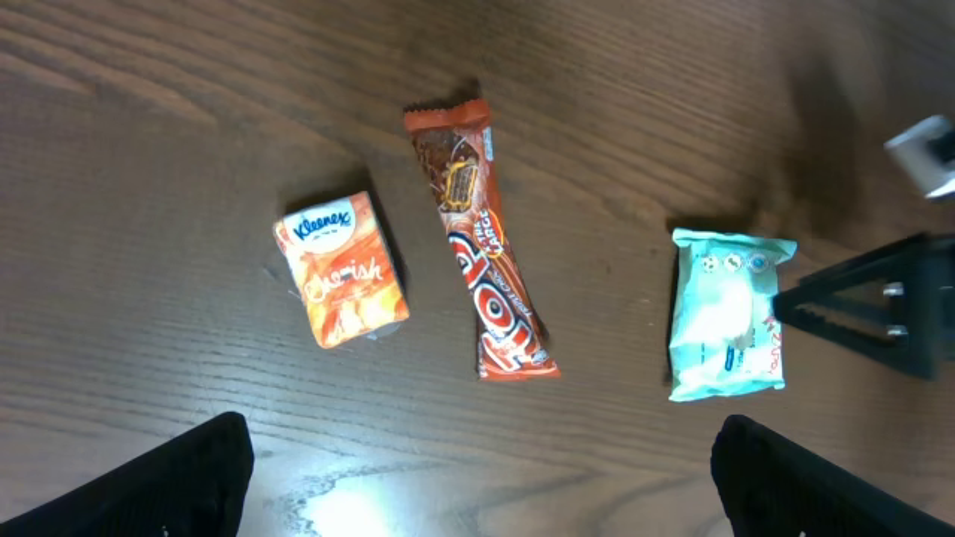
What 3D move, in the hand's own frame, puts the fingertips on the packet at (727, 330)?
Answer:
17.0 cm to the right / 11.2 cm down / 21.0 cm forward
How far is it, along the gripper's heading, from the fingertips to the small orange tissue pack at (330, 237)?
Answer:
16.7 cm
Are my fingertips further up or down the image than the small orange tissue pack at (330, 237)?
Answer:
down
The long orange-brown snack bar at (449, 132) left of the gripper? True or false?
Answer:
true
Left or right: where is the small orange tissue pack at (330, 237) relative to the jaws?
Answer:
left
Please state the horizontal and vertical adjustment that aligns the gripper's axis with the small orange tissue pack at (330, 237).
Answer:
7.9 cm to the left / 2.6 cm down
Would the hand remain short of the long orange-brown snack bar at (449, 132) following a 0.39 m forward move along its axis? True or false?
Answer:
false
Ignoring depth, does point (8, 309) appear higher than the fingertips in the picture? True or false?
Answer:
true
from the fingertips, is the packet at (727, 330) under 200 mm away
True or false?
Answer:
false
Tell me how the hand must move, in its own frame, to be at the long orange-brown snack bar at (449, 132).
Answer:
1.8 cm to the left / 2.1 cm up / 21.4 cm forward
